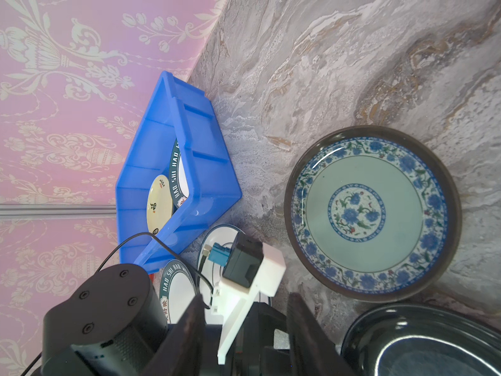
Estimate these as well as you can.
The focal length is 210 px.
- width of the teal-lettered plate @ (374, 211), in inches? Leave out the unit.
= 5.8
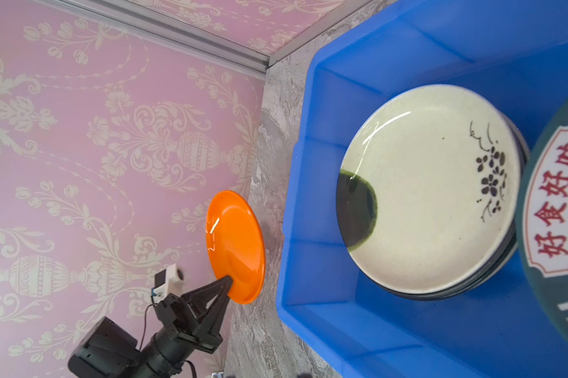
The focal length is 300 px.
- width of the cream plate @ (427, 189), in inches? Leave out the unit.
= 5.7
